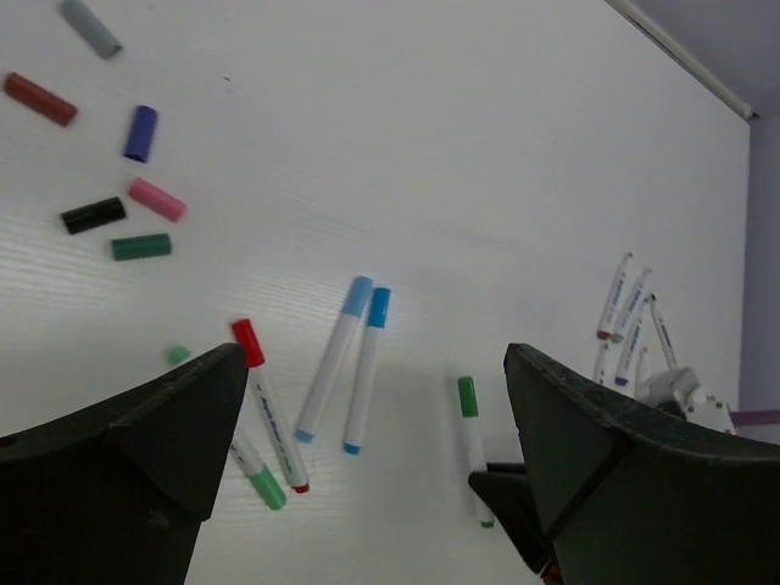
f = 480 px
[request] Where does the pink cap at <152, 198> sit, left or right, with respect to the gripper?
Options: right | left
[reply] left
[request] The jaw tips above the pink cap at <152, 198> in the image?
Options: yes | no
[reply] no
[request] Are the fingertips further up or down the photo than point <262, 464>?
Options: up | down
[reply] up
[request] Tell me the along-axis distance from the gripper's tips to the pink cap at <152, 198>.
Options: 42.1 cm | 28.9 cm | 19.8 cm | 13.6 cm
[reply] 13.6 cm
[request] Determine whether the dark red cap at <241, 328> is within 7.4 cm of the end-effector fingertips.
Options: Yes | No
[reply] No
